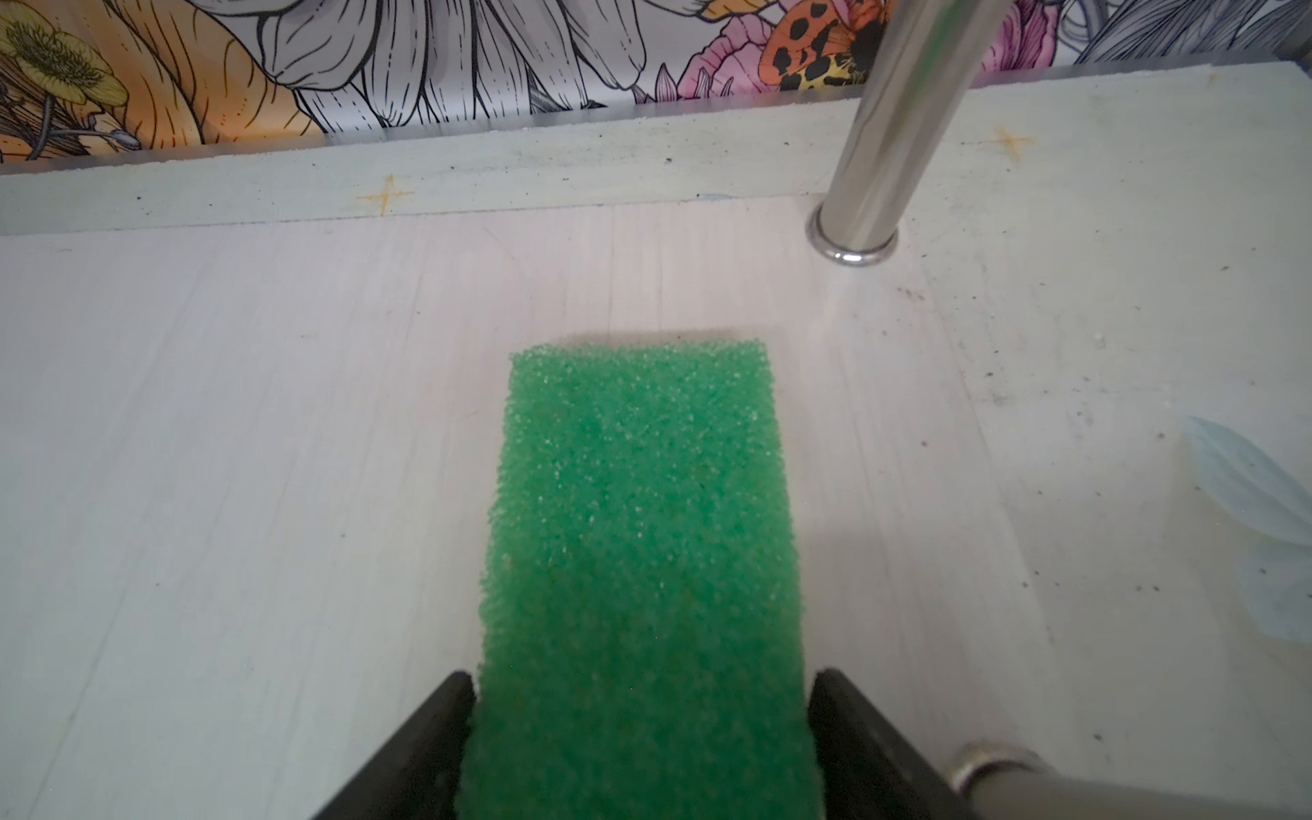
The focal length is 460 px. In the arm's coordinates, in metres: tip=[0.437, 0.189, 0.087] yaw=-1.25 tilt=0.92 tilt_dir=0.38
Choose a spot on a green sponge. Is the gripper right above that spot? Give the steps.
Green sponge: pixel (639, 531)
Spot straight below the gripper: (638, 696)
Error right in the image ≈ 0.001 m
Error up in the image ≈ 0.029 m
Image right, in the arm's axes = (cos(yaw), sin(yaw)) = (cos(-1.25), sin(-1.25)) = (0.315, -0.949)
Image up, in the arm's axes = (-sin(yaw), cos(yaw)) = (0.949, 0.315)
Move = error right × image right + error up × image up = 0.001 × (0.315, -0.949) + 0.029 × (0.949, 0.315) = (0.028, 0.008) m
New position = tip + move = (0.437, 0.189) + (0.028, 0.008) = (0.465, 0.197) m
Length of the move = √(0.028² + 0.008²) = 0.029 m
Lined up (within 0.02 m)? 0.029 ≥ 0.02, so no
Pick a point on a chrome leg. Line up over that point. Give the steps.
Chrome leg: pixel (887, 142)
Spot straight below the gripper: (638, 696)
Error right in the image ≈ 0.071 m
Error up in the image ≈ 0.128 m
Image right, in the arm's axes = (cos(yaw), sin(yaw)) = (cos(-1.25), sin(-1.25)) = (0.315, -0.949)
Image up, in the arm's axes = (-sin(yaw), cos(yaw)) = (0.949, 0.315)
Move = error right × image right + error up × image up = 0.071 × (0.315, -0.949) + 0.128 × (0.949, 0.315) = (0.144, -0.027) m
New position = tip + move = (0.437, 0.189) + (0.144, -0.027) = (0.581, 0.162) m
Length of the move = √(0.144² + (-0.027)²) = 0.147 m
Lined up before moving (within 0.02 m)? 0.147 ≥ 0.02, so no
